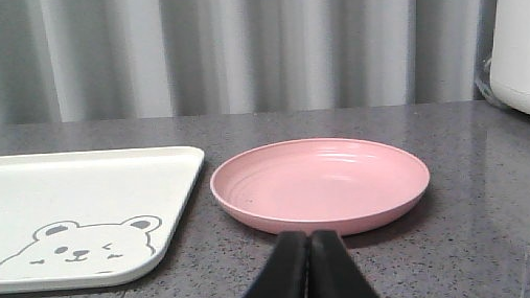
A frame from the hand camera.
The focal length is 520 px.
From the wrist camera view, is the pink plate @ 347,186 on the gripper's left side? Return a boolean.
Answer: false
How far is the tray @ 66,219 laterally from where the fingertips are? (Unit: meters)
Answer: left by 0.212
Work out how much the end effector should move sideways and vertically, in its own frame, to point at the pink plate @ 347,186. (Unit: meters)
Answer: right by 0.040 / down by 0.149
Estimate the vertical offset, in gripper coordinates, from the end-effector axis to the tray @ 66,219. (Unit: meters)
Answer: down by 0.160
